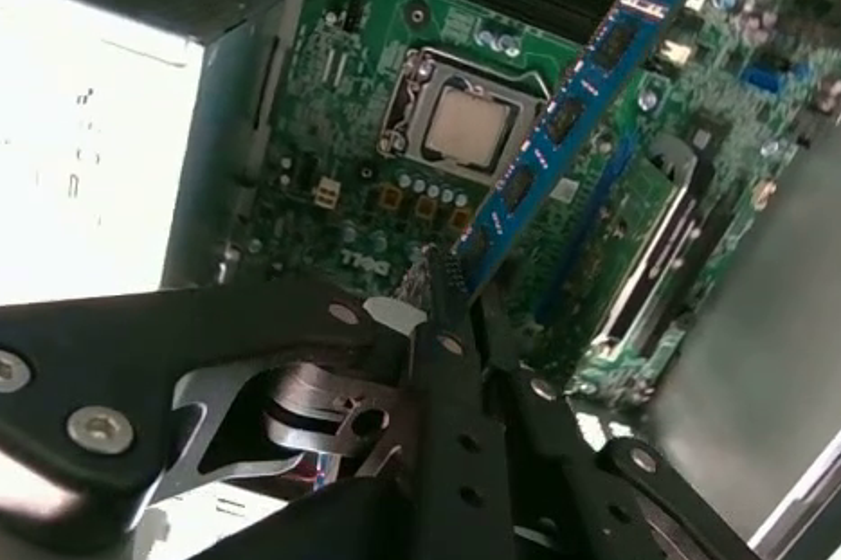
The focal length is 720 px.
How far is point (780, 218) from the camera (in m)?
0.34
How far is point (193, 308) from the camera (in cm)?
10.0
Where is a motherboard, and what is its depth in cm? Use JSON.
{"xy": [433, 45], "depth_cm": 32.0}
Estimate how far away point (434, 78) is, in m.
0.32
